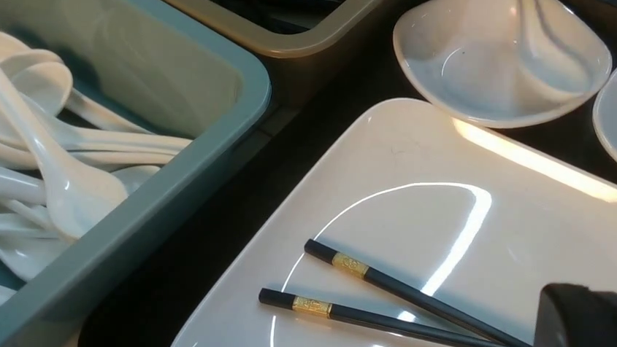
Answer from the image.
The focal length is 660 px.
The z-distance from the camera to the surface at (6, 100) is 15.3 inches.
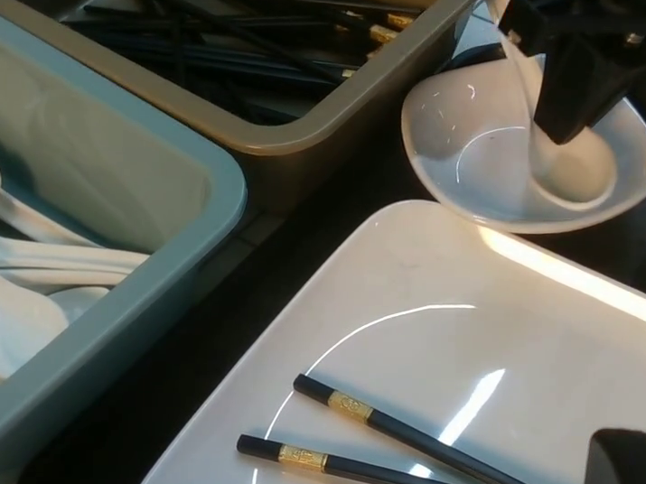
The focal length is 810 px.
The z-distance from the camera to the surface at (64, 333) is 11.4 inches.
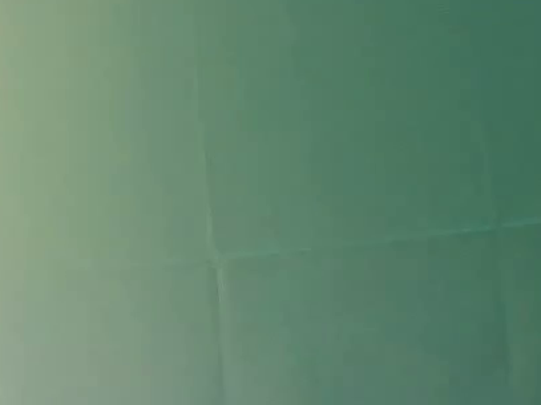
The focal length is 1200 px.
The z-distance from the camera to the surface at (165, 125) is 33.4 inches.
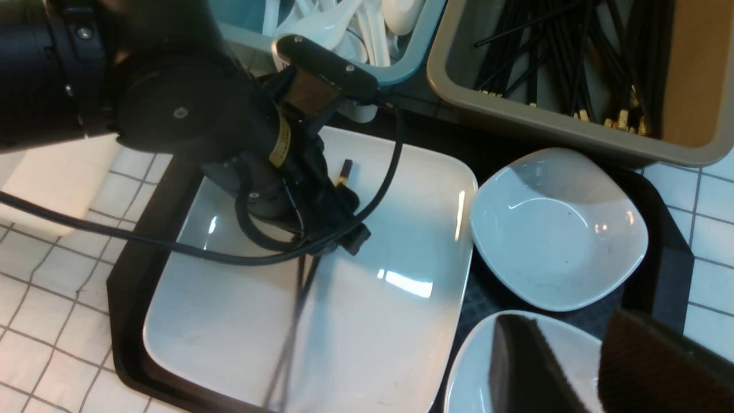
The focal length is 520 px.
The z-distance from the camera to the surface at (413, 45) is 16.5 inches.
